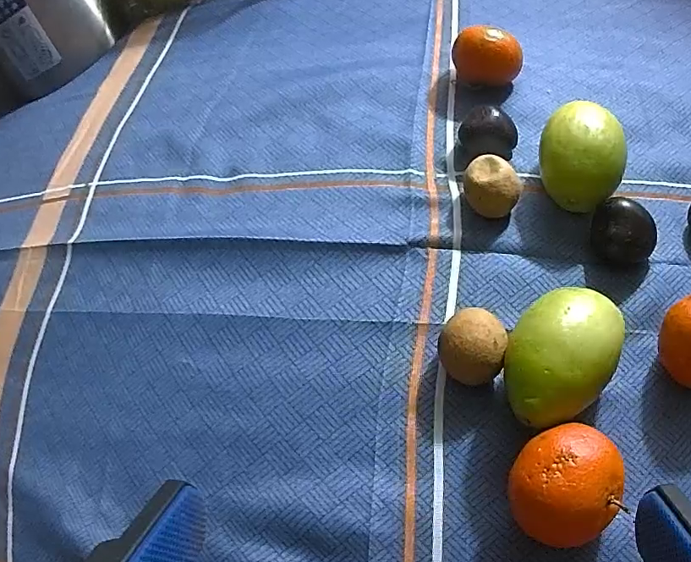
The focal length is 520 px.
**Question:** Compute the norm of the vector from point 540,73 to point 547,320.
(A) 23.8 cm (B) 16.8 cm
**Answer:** (B)

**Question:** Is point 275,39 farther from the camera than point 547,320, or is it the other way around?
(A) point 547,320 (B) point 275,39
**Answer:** (B)

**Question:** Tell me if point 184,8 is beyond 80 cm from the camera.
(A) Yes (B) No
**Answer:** (B)

